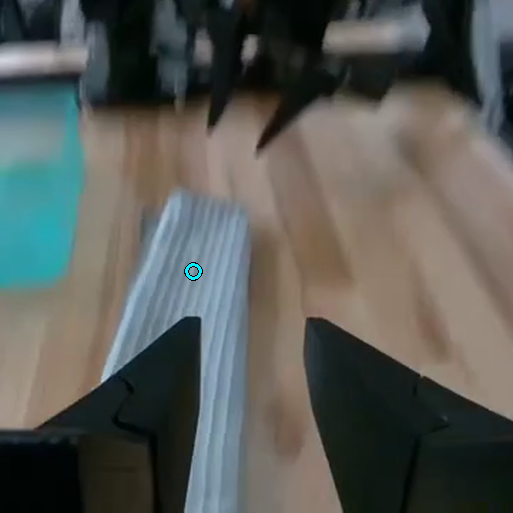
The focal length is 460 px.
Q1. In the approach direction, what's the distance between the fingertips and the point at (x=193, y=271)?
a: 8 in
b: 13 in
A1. a: 8 in

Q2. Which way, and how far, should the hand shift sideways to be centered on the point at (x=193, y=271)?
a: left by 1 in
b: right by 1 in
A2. a: left by 1 in

